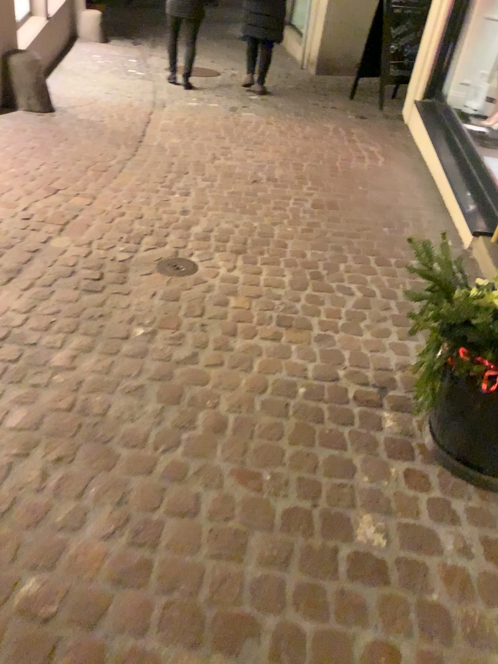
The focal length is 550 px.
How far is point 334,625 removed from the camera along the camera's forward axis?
1.24 m

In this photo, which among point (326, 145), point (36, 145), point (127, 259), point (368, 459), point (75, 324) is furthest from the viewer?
point (326, 145)

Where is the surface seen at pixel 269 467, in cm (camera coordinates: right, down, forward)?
(6, 42, 162)

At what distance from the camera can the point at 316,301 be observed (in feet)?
8.21

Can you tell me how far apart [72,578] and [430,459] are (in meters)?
1.09

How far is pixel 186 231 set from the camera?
3033 millimetres

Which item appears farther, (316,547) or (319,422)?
(319,422)

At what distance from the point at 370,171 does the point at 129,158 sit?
6.09ft

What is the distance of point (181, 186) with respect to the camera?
362cm

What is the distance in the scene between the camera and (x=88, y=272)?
8.27ft

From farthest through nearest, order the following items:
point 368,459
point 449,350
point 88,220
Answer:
1. point 88,220
2. point 368,459
3. point 449,350

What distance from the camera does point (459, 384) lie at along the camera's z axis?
154cm

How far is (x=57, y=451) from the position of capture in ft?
5.21

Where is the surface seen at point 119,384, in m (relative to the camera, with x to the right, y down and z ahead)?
(-0.44, 0.20, 1.88)

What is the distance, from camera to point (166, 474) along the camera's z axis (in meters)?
1.56

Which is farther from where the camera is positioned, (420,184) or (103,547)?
(420,184)

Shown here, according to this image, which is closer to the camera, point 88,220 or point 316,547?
point 316,547

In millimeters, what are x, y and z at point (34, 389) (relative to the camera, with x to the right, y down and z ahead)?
(-707, 212, 1809)

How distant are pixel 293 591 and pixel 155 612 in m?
0.32

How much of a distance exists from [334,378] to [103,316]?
95 centimetres

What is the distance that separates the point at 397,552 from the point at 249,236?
199 centimetres

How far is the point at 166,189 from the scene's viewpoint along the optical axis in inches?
140

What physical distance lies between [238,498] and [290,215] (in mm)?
2196
